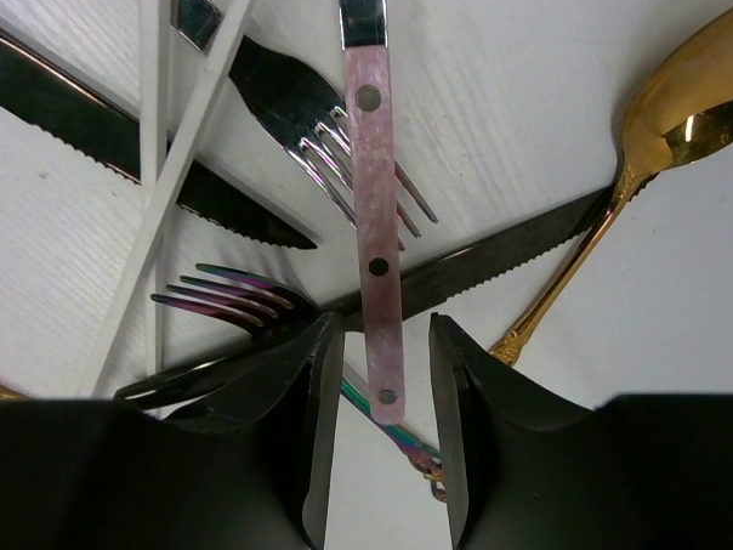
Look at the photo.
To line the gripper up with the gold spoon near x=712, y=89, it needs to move 89 millimetres to the right.
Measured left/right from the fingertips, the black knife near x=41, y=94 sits 93 millimetres to the left.
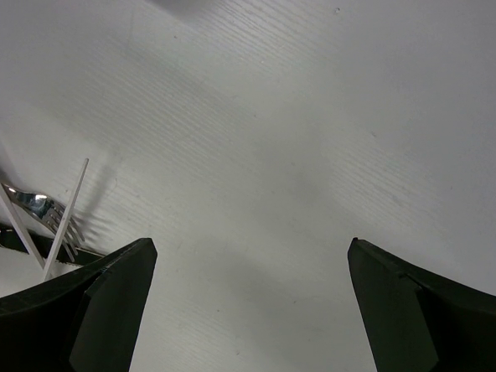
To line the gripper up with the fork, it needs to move 165 millimetres to the left.
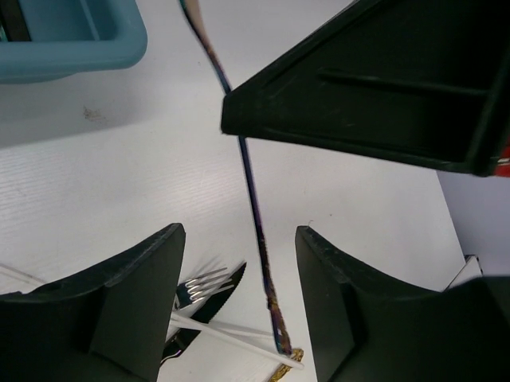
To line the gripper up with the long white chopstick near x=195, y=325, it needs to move 50 millimetres to the left.
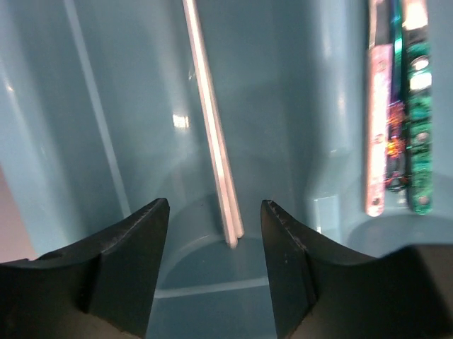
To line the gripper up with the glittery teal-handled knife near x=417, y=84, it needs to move 126 millimetres to the right.
